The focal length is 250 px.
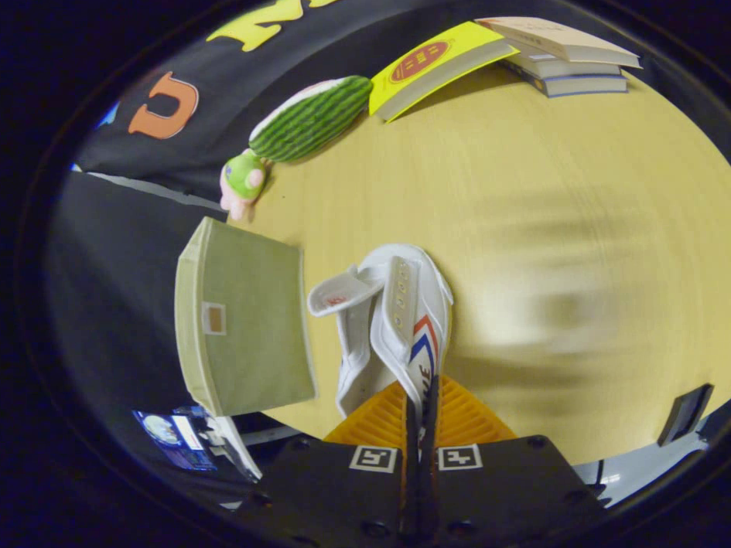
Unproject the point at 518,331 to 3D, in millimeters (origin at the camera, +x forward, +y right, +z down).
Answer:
(192, 138, 62)

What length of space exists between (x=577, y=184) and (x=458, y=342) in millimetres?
232

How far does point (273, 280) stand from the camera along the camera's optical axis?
341 mm

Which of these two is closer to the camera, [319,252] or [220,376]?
[220,376]

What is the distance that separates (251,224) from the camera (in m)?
0.584

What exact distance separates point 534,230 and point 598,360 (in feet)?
0.526

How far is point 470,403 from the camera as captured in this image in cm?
9.7

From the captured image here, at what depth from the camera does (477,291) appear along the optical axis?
0.738ft

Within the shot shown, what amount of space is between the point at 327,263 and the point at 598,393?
38.5 centimetres

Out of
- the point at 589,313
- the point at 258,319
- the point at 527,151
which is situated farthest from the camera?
the point at 258,319

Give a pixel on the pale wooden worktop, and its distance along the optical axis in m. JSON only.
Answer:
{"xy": [533, 197], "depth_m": 0.201}

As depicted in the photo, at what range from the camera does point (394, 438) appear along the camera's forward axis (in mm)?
79

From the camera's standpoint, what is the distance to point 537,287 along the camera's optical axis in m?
0.188

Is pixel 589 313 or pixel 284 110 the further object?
pixel 284 110

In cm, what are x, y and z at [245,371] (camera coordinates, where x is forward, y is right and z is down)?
(25.9, -15.5, 13.3)

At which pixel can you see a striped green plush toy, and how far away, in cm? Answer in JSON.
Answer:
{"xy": [305, 120], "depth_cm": 34.6}

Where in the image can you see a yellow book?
(432, 66)

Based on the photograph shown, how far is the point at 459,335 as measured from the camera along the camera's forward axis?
227mm

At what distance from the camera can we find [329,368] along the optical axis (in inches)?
12.92

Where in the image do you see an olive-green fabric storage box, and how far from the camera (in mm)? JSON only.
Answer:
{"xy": [243, 321], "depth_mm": 281}

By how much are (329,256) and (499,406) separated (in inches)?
12.27
